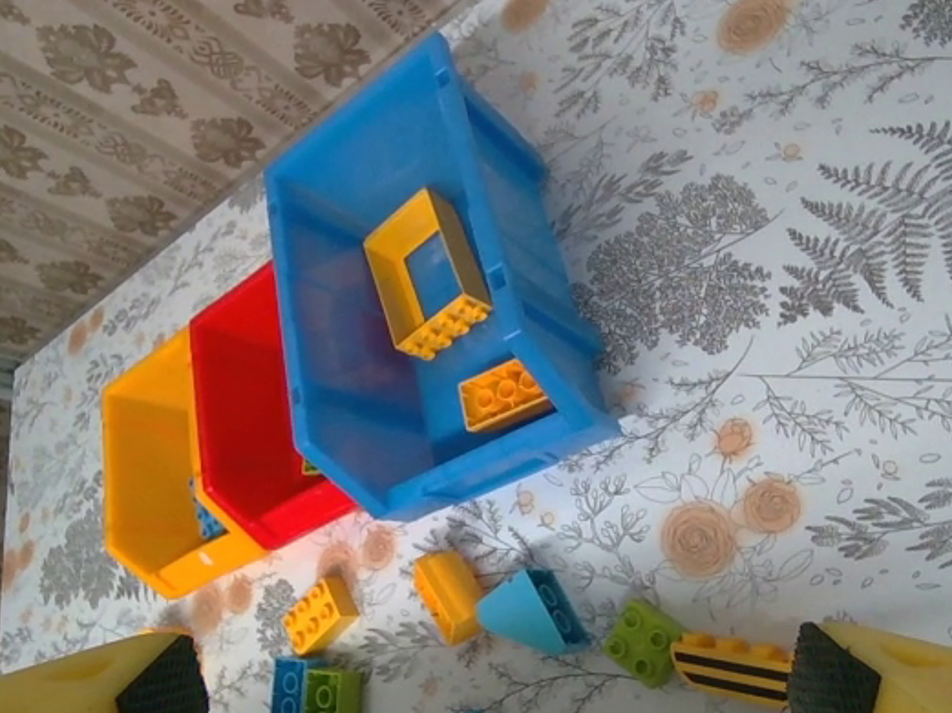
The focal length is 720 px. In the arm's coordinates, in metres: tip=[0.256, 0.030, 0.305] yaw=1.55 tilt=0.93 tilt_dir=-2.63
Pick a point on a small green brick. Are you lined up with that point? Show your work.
Small green brick: at (638, 644)
Going straight down, the gripper lands at: (854, 630)
Offset right in the image ≈ -0.098 m
Offset up in the image ≈ -0.005 m
Image right, in the arm's axes = (cos(yaw), sin(yaw)) = (cos(1.55), sin(1.55)) = (0.021, 1.000)
Image up, in the arm's axes = (-sin(yaw), cos(yaw)) = (-1.000, 0.021)
Move = offset right × image right + offset up × image up = -0.098 × (0.021, 1.000) + (-0.005) × (-1.000, 0.021) = (0.003, -0.098) m
New position = tip + move = (0.256, 0.030) + (0.003, -0.098) = (0.259, -0.068) m
Length of the move = √(0.003² + (-0.098)²) = 0.098 m
Lined up (within 0.02 m)? 0.098 ≥ 0.02, so no
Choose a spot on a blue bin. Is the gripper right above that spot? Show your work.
Blue bin: at (379, 425)
Going straight down, the gripper lands at: (854, 630)
Offset right in the image ≈ -0.243 m
Offset up in the image ≈ 0.125 m
Image right, in the arm's axes = (cos(yaw), sin(yaw)) = (cos(1.55), sin(1.55)) = (0.021, 1.000)
Image up, in the arm's axes = (-sin(yaw), cos(yaw)) = (-1.000, 0.021)
Move = offset right × image right + offset up × image up = -0.243 × (0.021, 1.000) + 0.125 × (-1.000, 0.021) = (-0.130, -0.240) m
New position = tip + move = (0.256, 0.030) + (-0.130, -0.240) = (0.126, -0.210) m
Length of the move = √((-0.130)² + (-0.240)²) = 0.273 m
Lined up (within 0.02 m)? 0.273 ≥ 0.02, so no
